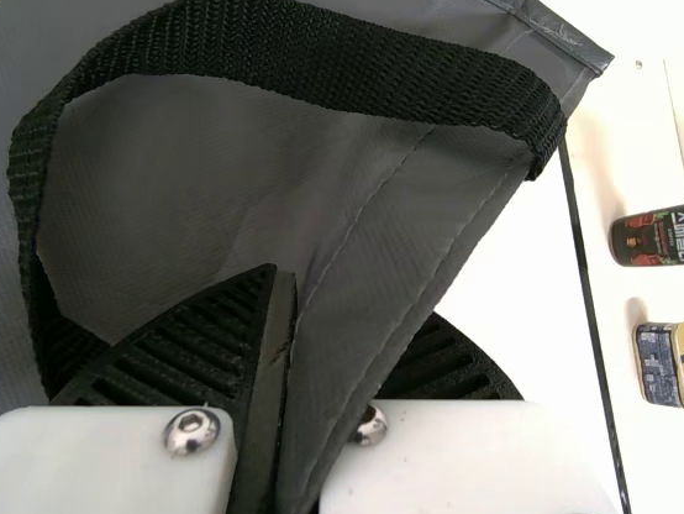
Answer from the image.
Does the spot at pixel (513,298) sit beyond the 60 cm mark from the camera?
No
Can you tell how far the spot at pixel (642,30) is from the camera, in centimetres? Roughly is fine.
61 cm
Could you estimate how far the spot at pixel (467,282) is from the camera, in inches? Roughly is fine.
17 in
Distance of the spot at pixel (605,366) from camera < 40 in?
Yes
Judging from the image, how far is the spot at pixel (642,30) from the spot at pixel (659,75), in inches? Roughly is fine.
5 in
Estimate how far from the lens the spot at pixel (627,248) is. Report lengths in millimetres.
562 mm
